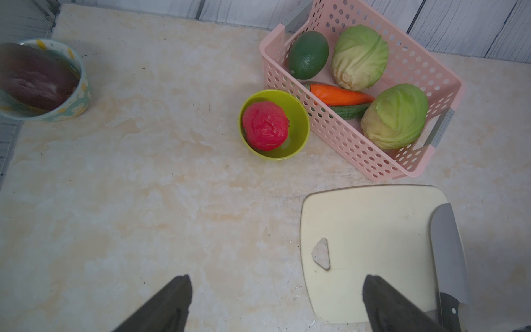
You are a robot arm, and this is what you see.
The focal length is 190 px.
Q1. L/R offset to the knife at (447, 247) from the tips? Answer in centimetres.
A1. Right 30.5 centimetres.

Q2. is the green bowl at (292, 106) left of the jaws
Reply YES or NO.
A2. NO.

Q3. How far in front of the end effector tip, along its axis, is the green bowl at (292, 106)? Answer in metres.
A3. 0.251 metres.

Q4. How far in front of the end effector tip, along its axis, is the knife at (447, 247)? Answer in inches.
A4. 6.8 inches.

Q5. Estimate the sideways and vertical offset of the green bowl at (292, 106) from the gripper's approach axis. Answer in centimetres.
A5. Right 3.4 centimetres / up 4.4 centimetres.

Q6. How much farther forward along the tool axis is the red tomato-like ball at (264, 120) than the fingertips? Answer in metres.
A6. 0.203 metres.

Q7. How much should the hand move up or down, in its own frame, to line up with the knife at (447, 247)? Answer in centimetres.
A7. Down 16.2 centimetres.

